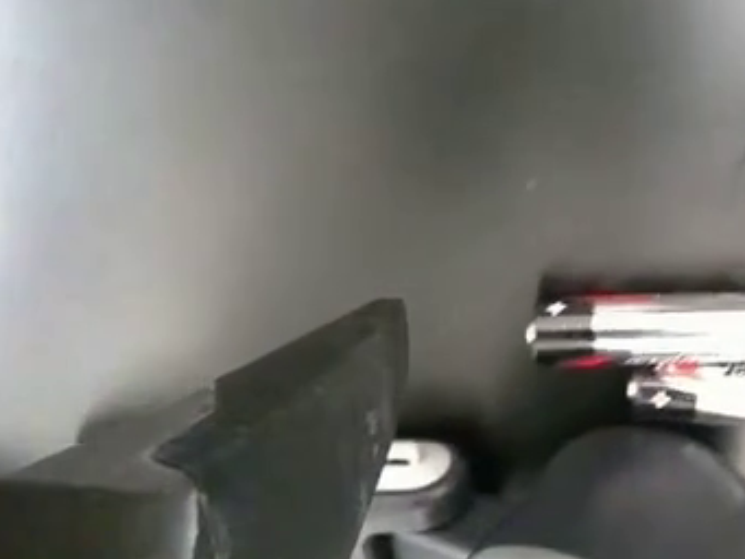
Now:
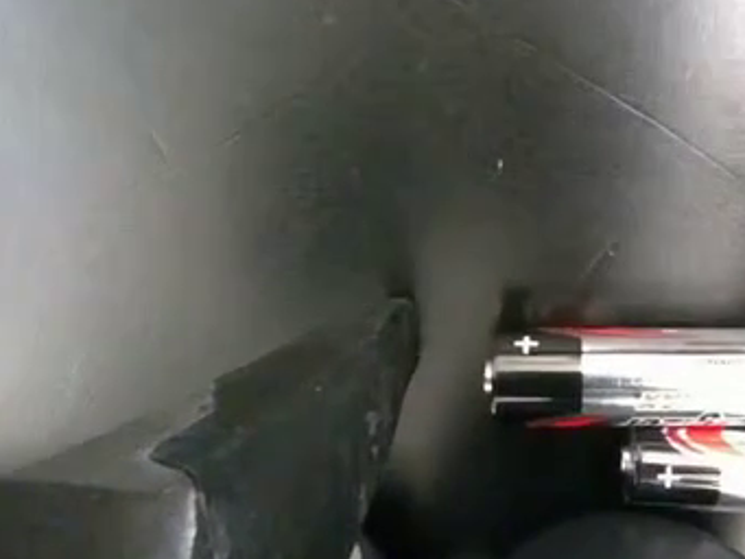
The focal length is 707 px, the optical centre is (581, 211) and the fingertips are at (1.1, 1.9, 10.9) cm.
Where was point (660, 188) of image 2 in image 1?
[652, 193]
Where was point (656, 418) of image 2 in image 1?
[649, 358]
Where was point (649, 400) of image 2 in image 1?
[644, 346]
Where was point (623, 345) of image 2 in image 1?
[624, 308]
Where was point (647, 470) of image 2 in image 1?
[646, 395]
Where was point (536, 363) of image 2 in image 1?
[562, 322]
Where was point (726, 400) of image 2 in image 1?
[700, 345]
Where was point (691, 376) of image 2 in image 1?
[674, 329]
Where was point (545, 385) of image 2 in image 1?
[570, 337]
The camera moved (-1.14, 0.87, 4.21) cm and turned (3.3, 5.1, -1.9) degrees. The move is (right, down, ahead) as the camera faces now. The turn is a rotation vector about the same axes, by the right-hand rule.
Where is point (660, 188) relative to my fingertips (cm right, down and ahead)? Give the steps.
In image 1: (652, 193)
Lens distortion: small
Without the rotation = (652, 193) rotated by (-3.3, -5.1, 1.9) degrees = (589, 235)
Disparity in x = 589 - 660 = -71 px
Pixels from centre = 589 - 581 = 8 px
Depth = (focal length * move right - pixels from centre * move ahead) / disparity = (707 * (-1.14) - 8 * 4.21) / (-71) = (-805.98 - 33.68) / (-71) = -839.66 / (-71) = 11.8 cm
Right of the camera = (x - centre x) * depth / focal length = (660 - 581) * 11.8 / 707 = 1.3 cm
Down from the camera = (y - centre y) * depth / focal length = (188 - 211) * 11.8 / 707 = -0.4 cm
Offset = (right, down, depth) - fingertips = (1.3, -0.4, 11.8) - (1.1, 1.9, 10.9) = (0.2, -2.3, 0.9) cm
If I closed now, would that point be between the fingertips? no
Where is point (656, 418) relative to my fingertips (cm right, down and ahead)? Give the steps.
In image 1: (649, 358)
Lens distortion: small
Without the rotation = (649, 358) rotated by (-3.3, -5.1, 1.9) degrees = (581, 401)
Disparity in x = 581 - 656 = -75 px
Pixels from centre = 581 - 581 = 0 px
Depth = (focal length * move right - pixels from centre * move ahead) / disparity = (707 * (-1.14) - 0 * 4.21) / (-75) = (-805.98 - 0) / (-75) = -805.98 / (-75) = 10.7 cm
Right of the camera = (x - centre x) * depth / focal length = (656 - 581) * 10.7 / 707 = 1.1 cm
Down from the camera = (y - centre y) * depth / focal length = (418 - 211) * 10.7 / 707 = 3.1 cm
Offset = (right, down, depth) - fingertips = (1.1, 3.1, 10.7) - (1.1, 1.9, 10.9) = (0.0, 1.2, -0.2) cm
If I closed now, would that point be between the fingertips? maybe
